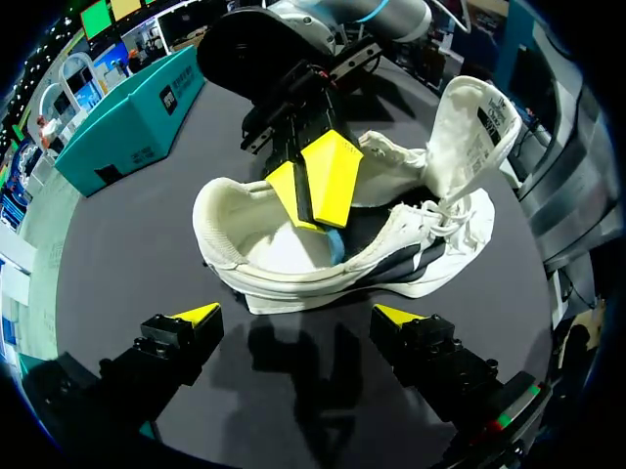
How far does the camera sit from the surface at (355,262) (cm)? 10 centimeters
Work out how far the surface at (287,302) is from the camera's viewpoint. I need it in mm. 163 millimeters
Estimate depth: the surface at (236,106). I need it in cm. 34 centimeters
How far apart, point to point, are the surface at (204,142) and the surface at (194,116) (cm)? 13 centimeters
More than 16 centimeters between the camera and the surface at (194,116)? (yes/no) Yes
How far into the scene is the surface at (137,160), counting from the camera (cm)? 27 centimeters
